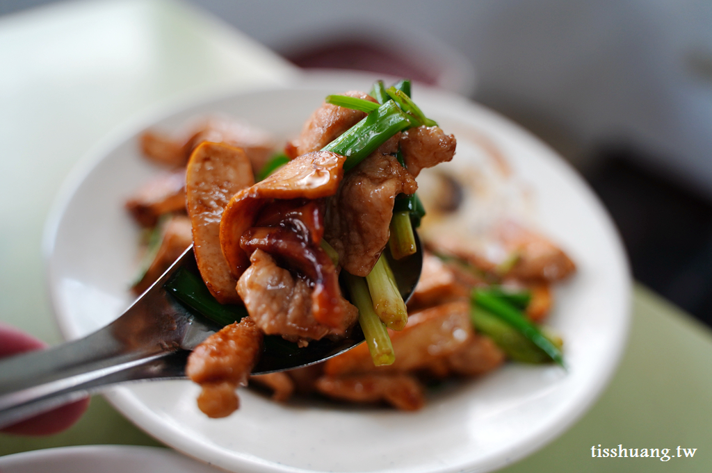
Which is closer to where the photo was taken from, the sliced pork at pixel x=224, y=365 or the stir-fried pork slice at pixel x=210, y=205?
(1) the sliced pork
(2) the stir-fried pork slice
1
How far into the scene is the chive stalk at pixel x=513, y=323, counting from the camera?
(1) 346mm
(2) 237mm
2
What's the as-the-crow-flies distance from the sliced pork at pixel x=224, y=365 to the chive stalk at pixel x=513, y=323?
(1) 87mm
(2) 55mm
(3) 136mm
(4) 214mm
3
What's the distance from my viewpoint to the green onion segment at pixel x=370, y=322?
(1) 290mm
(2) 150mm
2
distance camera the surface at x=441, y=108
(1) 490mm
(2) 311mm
2
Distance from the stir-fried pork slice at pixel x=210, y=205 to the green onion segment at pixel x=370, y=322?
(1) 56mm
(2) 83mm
1
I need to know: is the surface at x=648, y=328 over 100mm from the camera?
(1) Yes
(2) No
1
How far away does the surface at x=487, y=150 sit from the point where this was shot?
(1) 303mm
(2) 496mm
1
